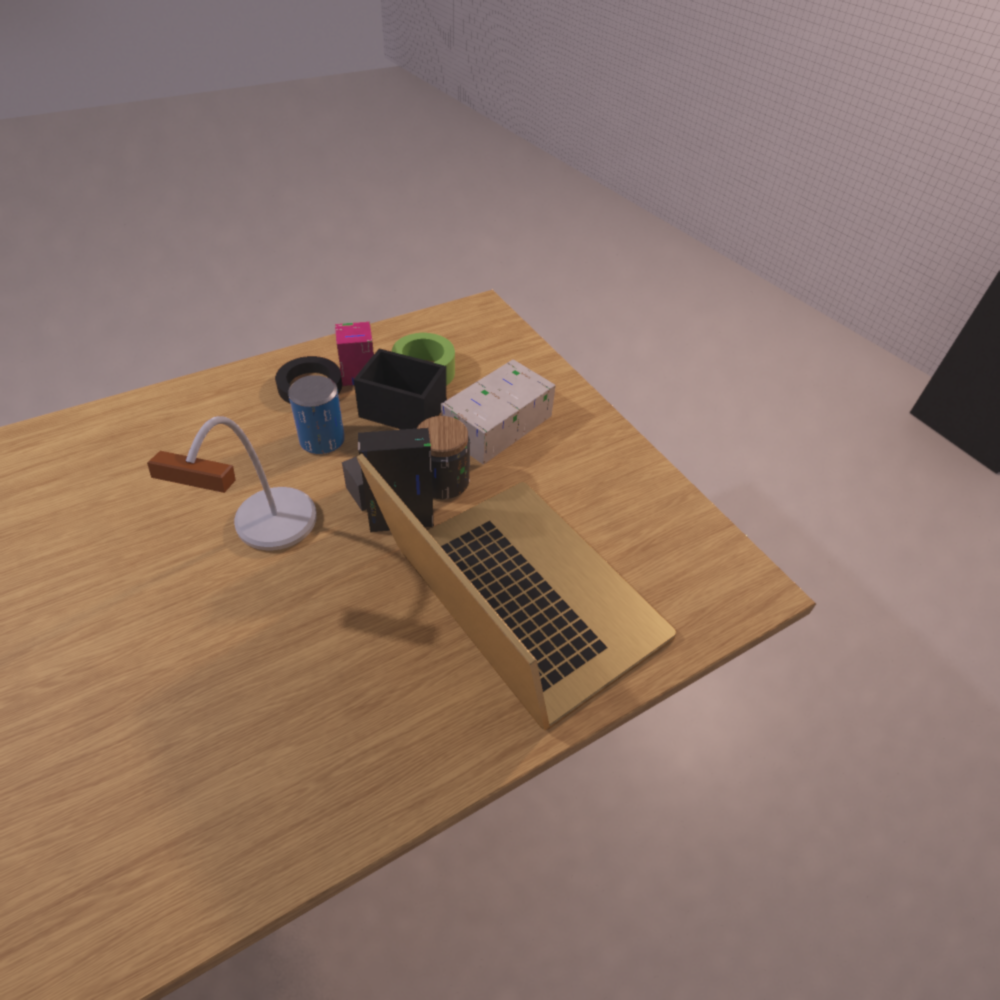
| measured depth of the can located at (317,414) | 42.5 inches |
| farther item, the spot at pixel (575,586) vs the spot at pixel (199,244) | the spot at pixel (199,244) |
| farthest of the spot at pixel (373,405) and the spot at pixel (847,765) | the spot at pixel (847,765) |
| farther of the spot at pixel (273,148) and the spot at pixel (557,529) | the spot at pixel (273,148) |
